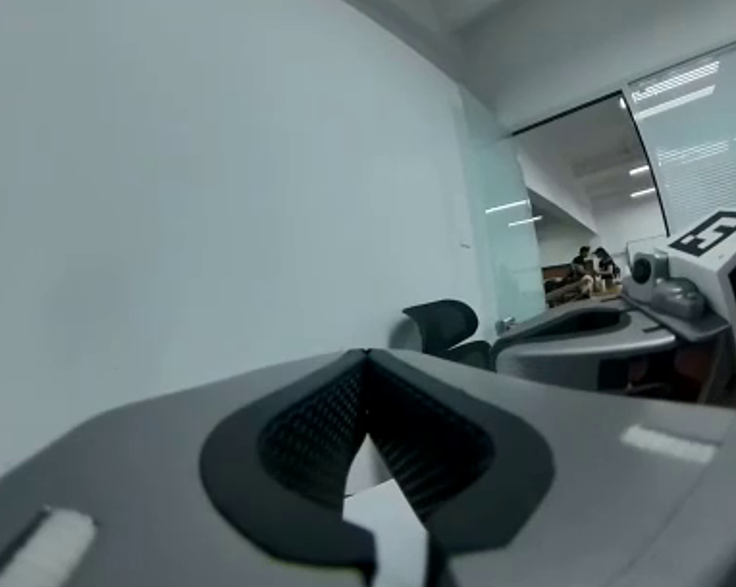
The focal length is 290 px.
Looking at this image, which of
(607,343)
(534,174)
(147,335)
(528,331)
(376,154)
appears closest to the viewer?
(607,343)

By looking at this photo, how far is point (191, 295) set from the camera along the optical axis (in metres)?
0.59

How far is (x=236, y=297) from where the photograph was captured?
0.66 meters

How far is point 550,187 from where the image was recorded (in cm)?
326.2

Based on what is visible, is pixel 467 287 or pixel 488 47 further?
pixel 488 47

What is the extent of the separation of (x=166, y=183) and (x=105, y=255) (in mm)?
202

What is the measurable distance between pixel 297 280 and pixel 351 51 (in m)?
0.96

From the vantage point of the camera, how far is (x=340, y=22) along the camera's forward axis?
864 millimetres

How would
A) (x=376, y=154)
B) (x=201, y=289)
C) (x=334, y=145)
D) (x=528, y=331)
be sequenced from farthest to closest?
(x=376, y=154), (x=334, y=145), (x=201, y=289), (x=528, y=331)

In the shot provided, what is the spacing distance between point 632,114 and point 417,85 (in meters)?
1.56

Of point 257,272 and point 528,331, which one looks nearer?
point 528,331

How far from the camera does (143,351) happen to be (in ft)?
1.72

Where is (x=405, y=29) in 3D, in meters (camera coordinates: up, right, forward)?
(1.864, 0.276, 1.512)

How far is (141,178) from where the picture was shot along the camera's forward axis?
500mm

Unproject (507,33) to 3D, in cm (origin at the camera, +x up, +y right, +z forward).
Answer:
(209.2, 120.5, 163.6)

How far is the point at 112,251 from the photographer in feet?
1.56

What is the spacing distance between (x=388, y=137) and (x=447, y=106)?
25.84 inches

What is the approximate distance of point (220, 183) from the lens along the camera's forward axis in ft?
2.04

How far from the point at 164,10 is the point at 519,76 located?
2430 millimetres

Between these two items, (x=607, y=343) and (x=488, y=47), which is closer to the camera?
(x=607, y=343)

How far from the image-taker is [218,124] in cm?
60.3

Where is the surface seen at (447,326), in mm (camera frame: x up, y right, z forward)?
(-118, 271, 1000)

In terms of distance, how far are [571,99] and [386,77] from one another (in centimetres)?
157.5
